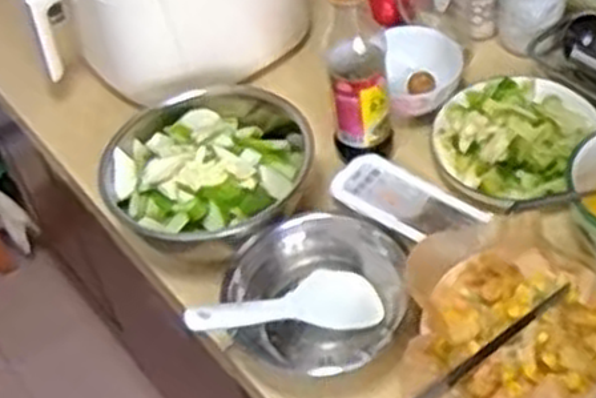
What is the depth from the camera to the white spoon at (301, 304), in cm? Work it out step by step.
Edge pixels: (184, 310), (384, 308)
Physical size parallel to the image plane ~ 17.8 cm
Size in pixels = sqrt((384 - 184)**2 + (310 - 308)**2) = 200 px
Focal length ~ 930 px
Distance from the camera = focal length * physical size / size in pixels = 930 * 17.8 / 200 = 82.8 cm
